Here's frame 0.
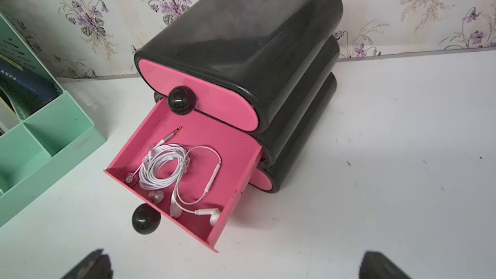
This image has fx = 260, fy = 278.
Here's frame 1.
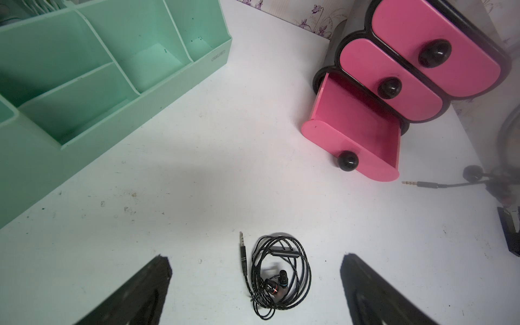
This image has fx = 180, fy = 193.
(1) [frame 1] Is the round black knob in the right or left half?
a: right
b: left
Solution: a
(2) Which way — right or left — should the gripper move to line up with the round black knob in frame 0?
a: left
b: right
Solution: a
